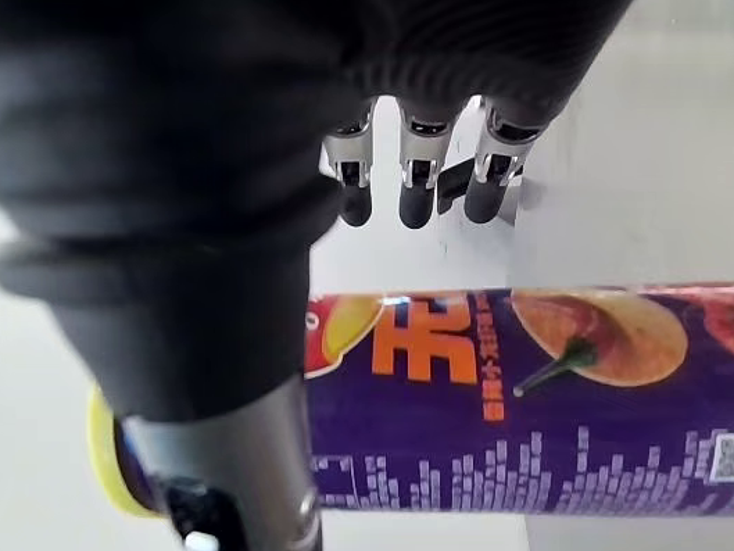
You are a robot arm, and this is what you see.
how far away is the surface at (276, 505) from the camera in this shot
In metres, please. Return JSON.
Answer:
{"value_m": 0.071}
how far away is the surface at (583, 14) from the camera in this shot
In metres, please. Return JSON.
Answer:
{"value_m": 0.066}
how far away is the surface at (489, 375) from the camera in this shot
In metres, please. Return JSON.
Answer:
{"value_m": 0.098}
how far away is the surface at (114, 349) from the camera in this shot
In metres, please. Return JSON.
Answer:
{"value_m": 0.056}
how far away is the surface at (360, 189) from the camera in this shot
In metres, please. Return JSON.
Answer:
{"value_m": 0.181}
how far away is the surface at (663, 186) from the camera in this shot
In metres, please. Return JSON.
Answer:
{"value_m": 0.257}
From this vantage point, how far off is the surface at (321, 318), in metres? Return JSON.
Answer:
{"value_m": 0.109}
